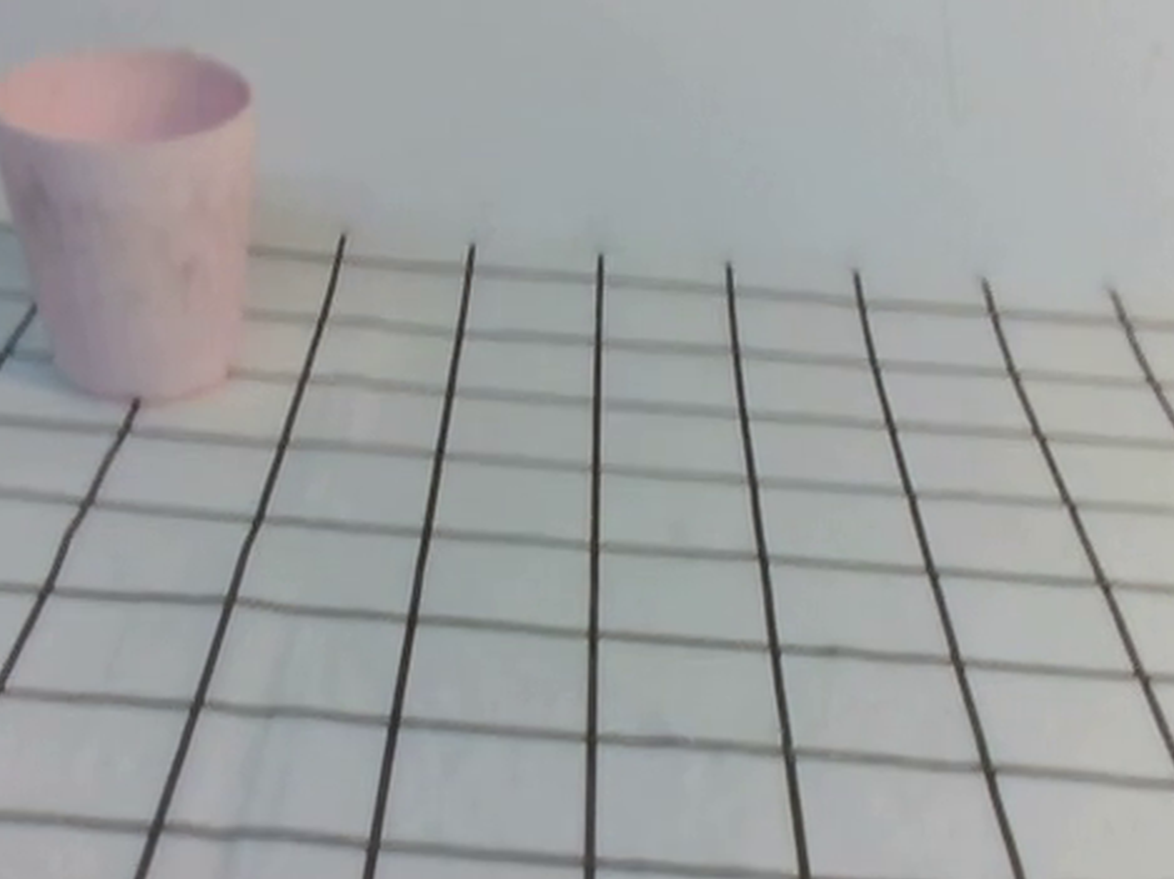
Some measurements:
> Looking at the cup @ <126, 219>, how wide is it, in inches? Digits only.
2.5
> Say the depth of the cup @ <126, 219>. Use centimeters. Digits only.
41.9
